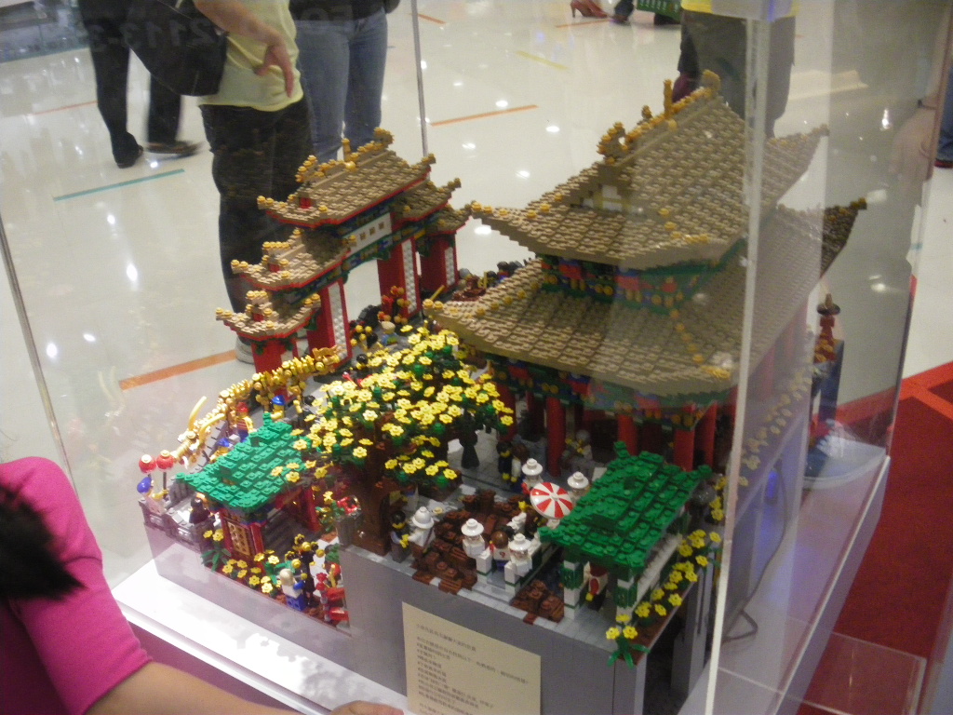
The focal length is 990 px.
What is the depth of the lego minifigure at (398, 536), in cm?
74.4
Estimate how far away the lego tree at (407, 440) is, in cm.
77.4
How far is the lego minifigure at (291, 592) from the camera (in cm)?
86.8
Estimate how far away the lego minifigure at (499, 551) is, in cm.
73.2
